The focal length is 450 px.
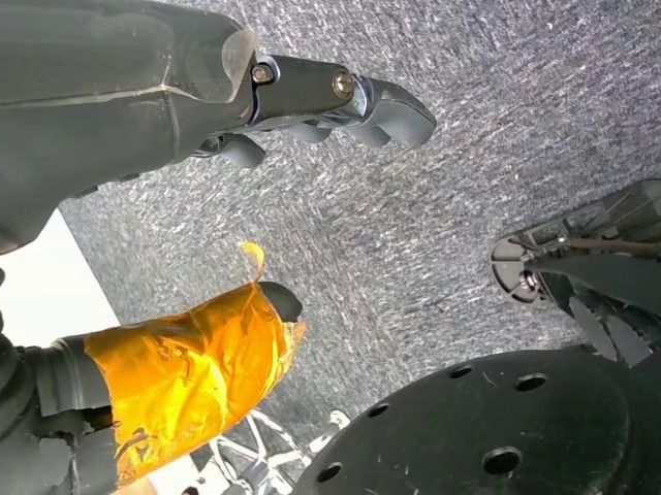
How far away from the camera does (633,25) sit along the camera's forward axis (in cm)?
53.6

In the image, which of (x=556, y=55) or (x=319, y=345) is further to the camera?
(x=319, y=345)

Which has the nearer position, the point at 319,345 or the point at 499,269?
the point at 499,269

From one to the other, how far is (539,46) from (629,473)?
24.60 inches

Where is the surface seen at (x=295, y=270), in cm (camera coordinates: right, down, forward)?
(-7.8, 5.2, 98.4)

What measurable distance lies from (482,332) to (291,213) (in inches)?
17.37

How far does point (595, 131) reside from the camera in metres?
0.588

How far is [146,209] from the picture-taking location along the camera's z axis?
4.097ft

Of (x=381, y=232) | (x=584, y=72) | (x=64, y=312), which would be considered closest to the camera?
(x=584, y=72)

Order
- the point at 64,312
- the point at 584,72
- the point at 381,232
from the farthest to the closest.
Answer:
the point at 64,312 → the point at 381,232 → the point at 584,72

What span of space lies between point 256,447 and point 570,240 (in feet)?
3.290

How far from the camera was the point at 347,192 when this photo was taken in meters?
0.842

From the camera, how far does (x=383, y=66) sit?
71.8 cm

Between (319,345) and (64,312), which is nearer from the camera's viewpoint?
(319,345)

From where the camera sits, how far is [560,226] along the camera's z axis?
2.032 feet

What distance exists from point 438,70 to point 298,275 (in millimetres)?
509

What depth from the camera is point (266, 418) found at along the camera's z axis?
1.209 m

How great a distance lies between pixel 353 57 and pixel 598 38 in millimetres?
350

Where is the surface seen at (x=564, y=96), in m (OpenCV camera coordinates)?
(0.308, -0.200, 0.595)

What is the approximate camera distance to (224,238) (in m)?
1.094

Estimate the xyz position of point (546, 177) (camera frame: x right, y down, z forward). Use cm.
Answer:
(30.6, -9.9, 63.8)

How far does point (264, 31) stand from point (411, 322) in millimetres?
607

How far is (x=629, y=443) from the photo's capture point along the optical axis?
3.98 inches
